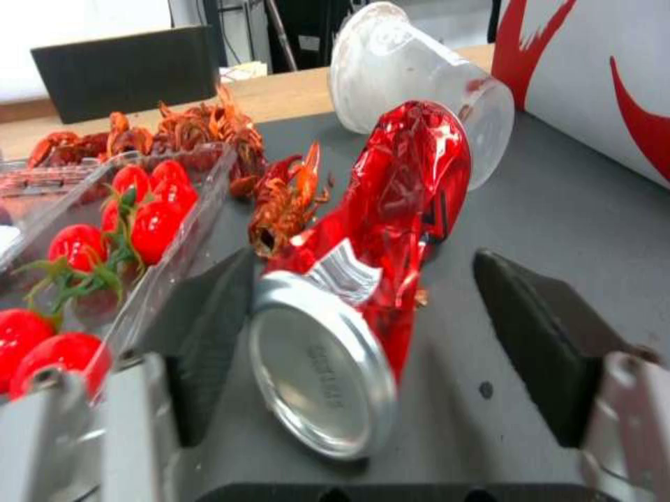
- what is distance of the spot at pixel (152, 181) to the camera
[mm] Just the number.
= 236
- Need the closer of the spot at pixel (32, 267) and the spot at pixel (555, 370) to the camera.
= spot at pixel (555, 370)
- the camera and the spot at pixel (366, 80) less than 200 mm apart?
= Nope
- Work out whether the spot at pixel (120, 49) or the spot at pixel (611, 468) is the more distant one.
= spot at pixel (120, 49)
- Does the spot at pixel (597, 258) lie beyond 300 mm of the camera?
= Nope
